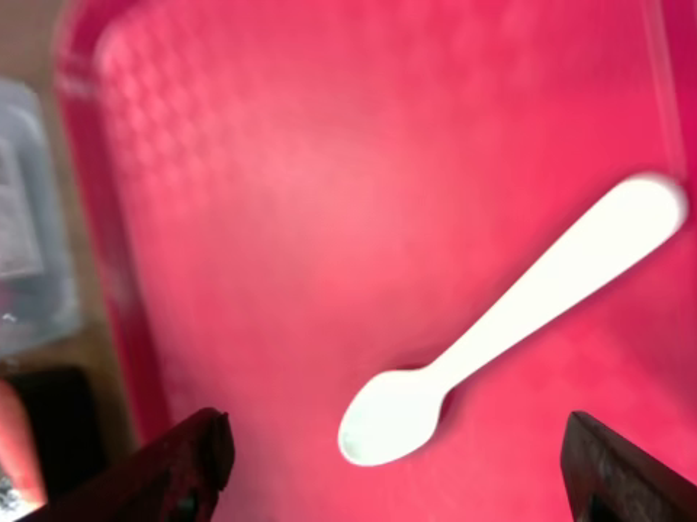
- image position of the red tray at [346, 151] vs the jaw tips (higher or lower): Higher.
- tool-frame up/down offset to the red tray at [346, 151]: 0.031 m up.
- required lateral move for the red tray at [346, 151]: Left.
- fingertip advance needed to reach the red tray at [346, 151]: 0.126 m.
